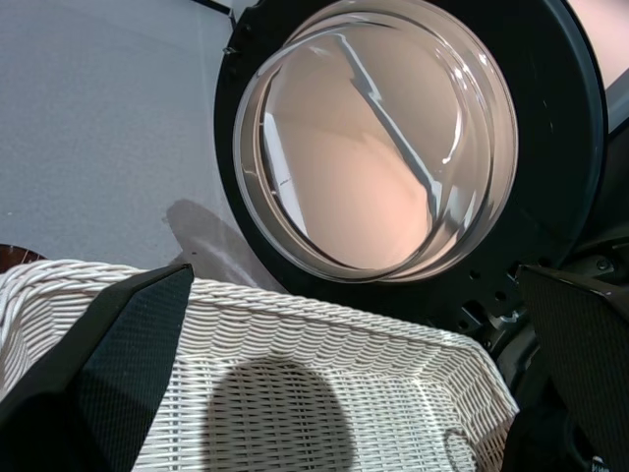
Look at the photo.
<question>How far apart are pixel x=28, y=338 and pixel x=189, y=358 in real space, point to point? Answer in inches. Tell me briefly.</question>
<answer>The estimated distance from pixel x=189, y=358 to pixel x=28, y=338 is 3.7 in.</answer>
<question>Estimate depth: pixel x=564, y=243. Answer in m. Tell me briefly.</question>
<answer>Along the camera's viewing axis, pixel x=564, y=243 is 0.328 m out.</answer>
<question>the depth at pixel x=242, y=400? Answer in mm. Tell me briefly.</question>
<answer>In camera coordinates, pixel x=242, y=400 has a depth of 263 mm.</answer>
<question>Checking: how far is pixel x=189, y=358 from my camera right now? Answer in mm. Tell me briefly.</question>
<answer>The z-distance from the camera to pixel x=189, y=358 is 252 mm.</answer>
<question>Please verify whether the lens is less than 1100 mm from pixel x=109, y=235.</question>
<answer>Yes.</answer>
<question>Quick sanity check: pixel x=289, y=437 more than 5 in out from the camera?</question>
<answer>Yes.</answer>
